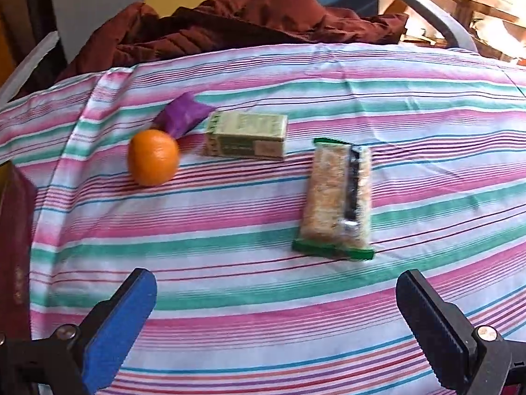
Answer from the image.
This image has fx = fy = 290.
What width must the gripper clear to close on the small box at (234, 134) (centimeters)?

Approximately 4.1 cm.

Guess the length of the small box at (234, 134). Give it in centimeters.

7.1 cm, roughly.

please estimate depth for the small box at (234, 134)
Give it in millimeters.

Looks like 243 mm.

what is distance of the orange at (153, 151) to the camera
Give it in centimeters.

22.1 cm.

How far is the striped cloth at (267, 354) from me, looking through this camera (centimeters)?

Somewhere near 16.7 cm.

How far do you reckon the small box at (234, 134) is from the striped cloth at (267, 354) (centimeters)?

That's roughly 17.5 cm.

